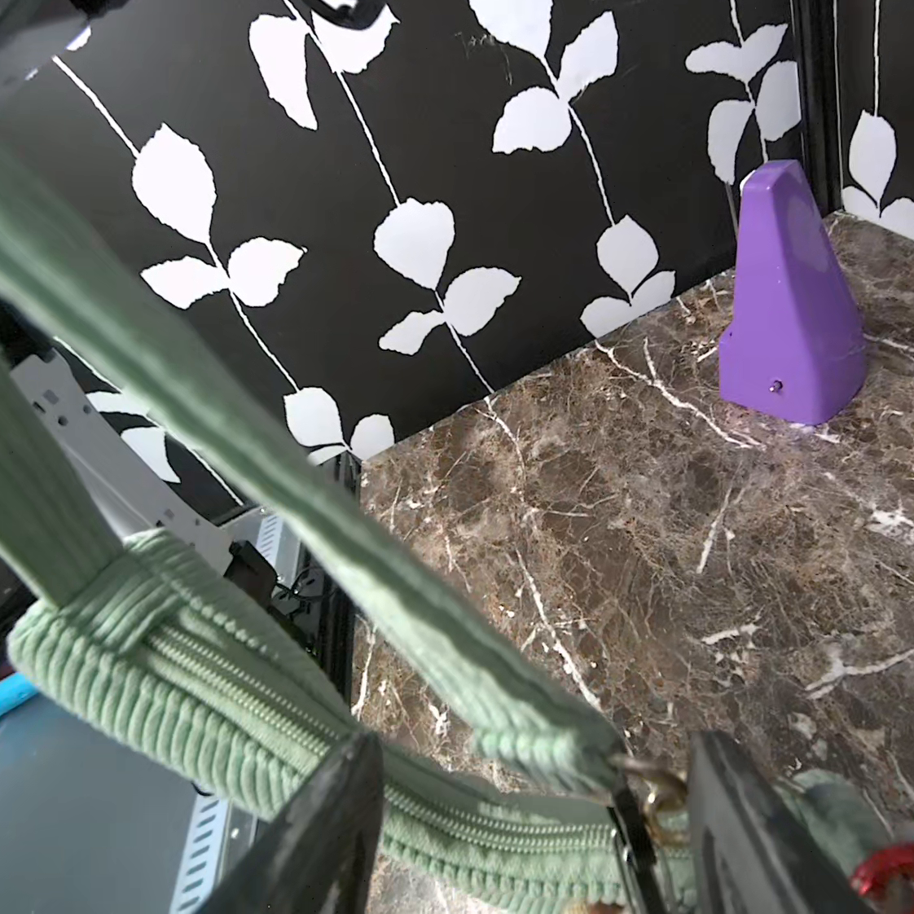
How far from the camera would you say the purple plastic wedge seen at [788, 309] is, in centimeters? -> 43.9
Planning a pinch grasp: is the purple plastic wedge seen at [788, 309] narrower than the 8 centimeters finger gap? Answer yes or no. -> No.
